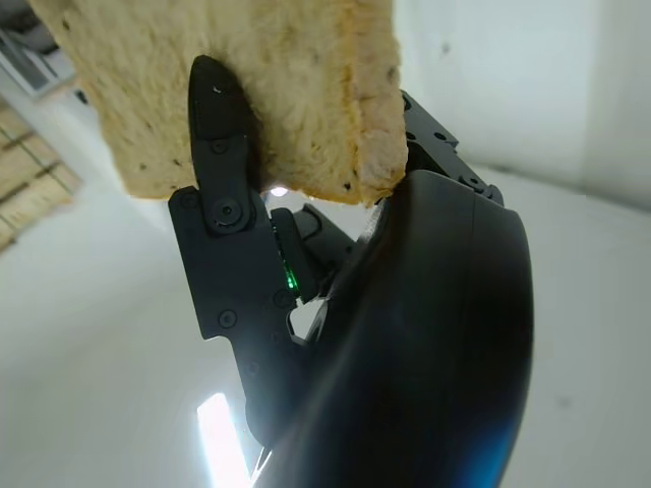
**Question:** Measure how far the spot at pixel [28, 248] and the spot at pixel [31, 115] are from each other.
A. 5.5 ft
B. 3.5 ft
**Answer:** B

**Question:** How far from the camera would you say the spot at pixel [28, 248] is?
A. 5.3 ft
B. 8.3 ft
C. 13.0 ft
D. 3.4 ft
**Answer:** B

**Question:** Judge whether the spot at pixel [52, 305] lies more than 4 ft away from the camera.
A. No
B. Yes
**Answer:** B

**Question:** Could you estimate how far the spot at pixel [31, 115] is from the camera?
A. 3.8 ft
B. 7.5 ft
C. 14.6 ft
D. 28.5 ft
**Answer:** B

